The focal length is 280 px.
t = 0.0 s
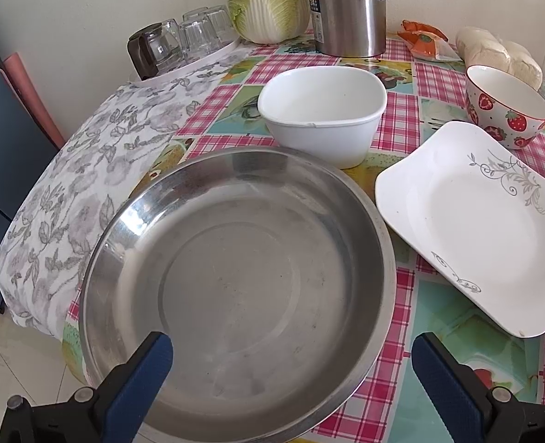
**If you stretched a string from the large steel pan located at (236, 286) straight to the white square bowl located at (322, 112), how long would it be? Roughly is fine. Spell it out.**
eight inches

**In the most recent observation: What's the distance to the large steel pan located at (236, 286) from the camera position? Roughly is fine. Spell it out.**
eight inches

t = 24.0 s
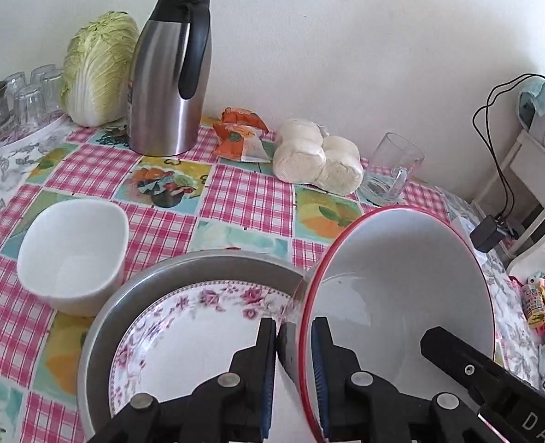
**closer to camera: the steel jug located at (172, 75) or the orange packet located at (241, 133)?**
the steel jug

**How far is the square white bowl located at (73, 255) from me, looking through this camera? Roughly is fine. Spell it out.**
ten inches

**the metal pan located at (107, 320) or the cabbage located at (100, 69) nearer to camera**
the metal pan

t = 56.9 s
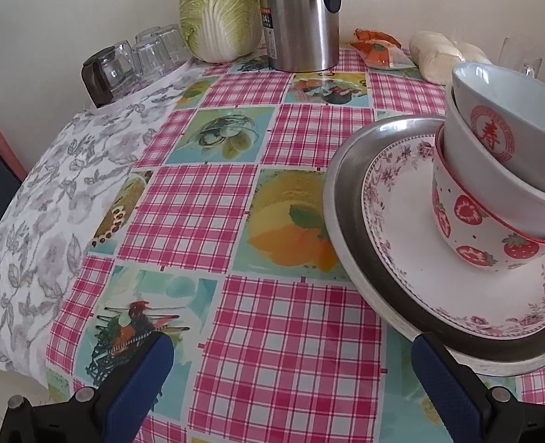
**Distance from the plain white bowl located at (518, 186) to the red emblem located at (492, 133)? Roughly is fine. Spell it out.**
one inch

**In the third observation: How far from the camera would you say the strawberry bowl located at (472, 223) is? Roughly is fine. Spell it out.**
five inches

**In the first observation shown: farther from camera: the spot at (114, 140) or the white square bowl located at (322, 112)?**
the spot at (114, 140)

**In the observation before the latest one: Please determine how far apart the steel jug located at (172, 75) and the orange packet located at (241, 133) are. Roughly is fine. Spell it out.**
six inches

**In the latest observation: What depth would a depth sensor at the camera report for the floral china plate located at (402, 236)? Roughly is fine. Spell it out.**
seven inches

